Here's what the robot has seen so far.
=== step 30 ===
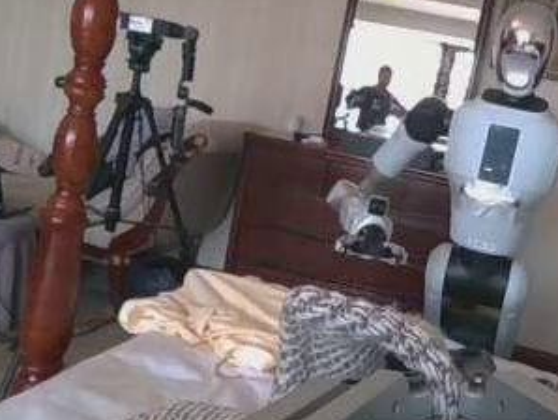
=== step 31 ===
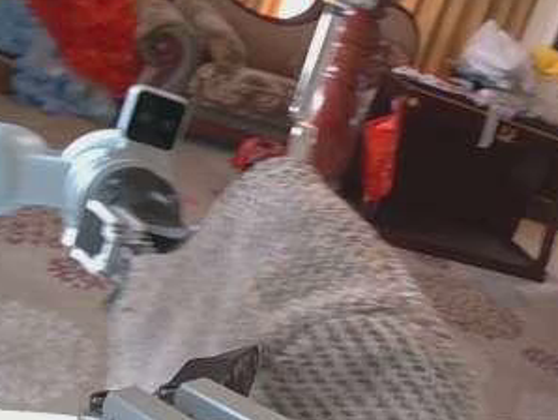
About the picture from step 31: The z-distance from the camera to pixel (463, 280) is 3.5 meters.
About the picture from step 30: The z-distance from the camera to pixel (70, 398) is 1.1 meters.
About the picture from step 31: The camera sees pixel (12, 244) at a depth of 2.5 meters.
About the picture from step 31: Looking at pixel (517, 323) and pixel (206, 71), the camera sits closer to pixel (517, 323).
